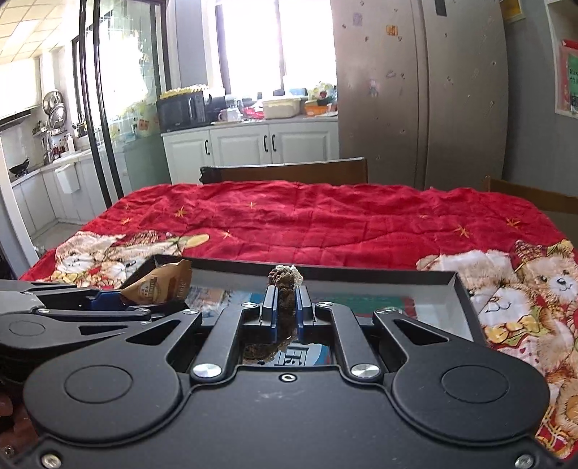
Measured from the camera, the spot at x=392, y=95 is 108.2 centimeters away.
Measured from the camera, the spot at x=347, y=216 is 39.7 centimeters away.
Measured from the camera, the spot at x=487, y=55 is 82.3 centimeters away.
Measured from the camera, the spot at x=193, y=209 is 47.2 centimeters away.
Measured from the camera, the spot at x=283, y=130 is 165.7 centimeters away.
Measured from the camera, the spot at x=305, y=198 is 46.2 centimeters away.
